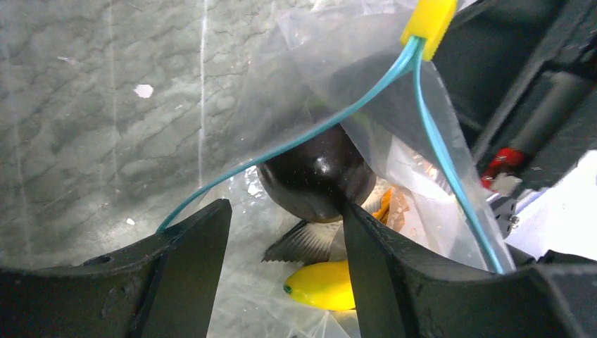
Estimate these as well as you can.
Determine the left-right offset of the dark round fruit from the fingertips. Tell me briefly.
16 millimeters right or so.
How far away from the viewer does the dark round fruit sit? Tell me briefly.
I'd say 140 millimeters.
